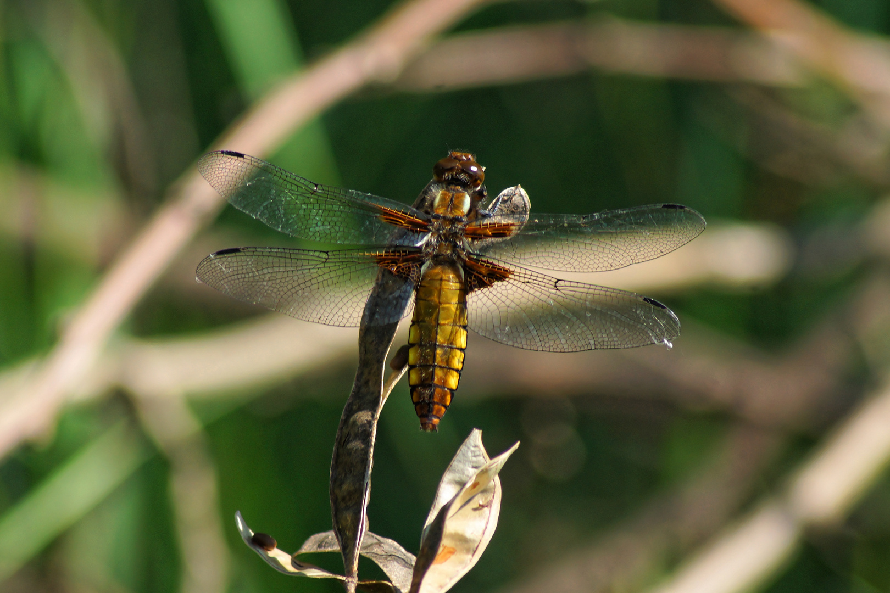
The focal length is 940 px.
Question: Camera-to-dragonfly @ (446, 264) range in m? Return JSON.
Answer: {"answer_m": 0.137}

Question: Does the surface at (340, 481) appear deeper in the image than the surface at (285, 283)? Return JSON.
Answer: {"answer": false}

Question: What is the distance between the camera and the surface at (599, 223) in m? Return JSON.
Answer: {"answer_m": 0.149}

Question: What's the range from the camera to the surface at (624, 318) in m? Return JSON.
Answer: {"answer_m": 0.141}

